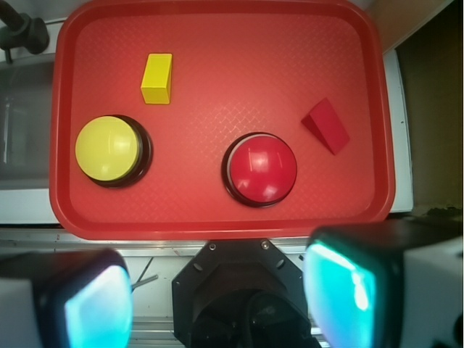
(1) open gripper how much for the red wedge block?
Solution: about 1.5 inches
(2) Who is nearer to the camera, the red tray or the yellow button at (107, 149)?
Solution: the yellow button
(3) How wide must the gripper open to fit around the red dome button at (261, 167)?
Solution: about 3.3 inches
